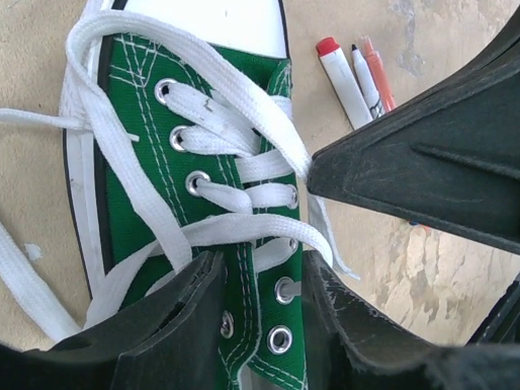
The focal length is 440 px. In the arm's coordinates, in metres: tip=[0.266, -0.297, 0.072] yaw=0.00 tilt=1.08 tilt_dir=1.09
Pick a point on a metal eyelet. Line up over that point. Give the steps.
Metal eyelet: at (196, 175)
Where the gripper would land: (261, 260)
Error right in the picture ≈ -0.017 m
Error up in the picture ≈ 0.029 m
Picture right, in the arm's axes = (cos(yaw), sin(yaw)) = (cos(0.00), sin(0.00)) = (1.000, 0.000)
Picture up, in the arm's axes = (-sin(yaw), cos(yaw)) = (0.000, 1.000)
Move = error right * picture right + error up * picture up = -0.017 * (1.000, 0.000) + 0.029 * (0.000, 1.000) = (-0.017, 0.029) m
New position = tip + move = (0.266, -0.297) + (-0.017, 0.029) = (0.249, -0.268) m
Length of the move = sqrt((-0.017)^2 + 0.029^2) = 0.034 m
Lined up to begin with (within 0.02 m)? 0.034 >= 0.02, so no
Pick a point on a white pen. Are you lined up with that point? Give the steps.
White pen: at (362, 71)
Where the gripper would land: (261, 260)
Error right in the picture ≈ 0.116 m
Error up in the picture ≈ 0.105 m
Picture right, in the arm's axes = (cos(yaw), sin(yaw)) = (cos(0.00), sin(0.00)) = (1.000, 0.000)
Picture up, in the arm's axes = (-sin(yaw), cos(yaw)) = (0.000, 1.000)
Move = error right * picture right + error up * picture up = 0.116 * (1.000, 0.000) + 0.105 * (0.000, 1.000) = (0.116, 0.105) m
New position = tip + move = (0.266, -0.297) + (0.116, 0.105) = (0.382, -0.192) m
Length of the move = sqrt(0.116^2 + 0.105^2) = 0.156 m
Lined up (within 0.02 m)? 0.156 >= 0.02, so no
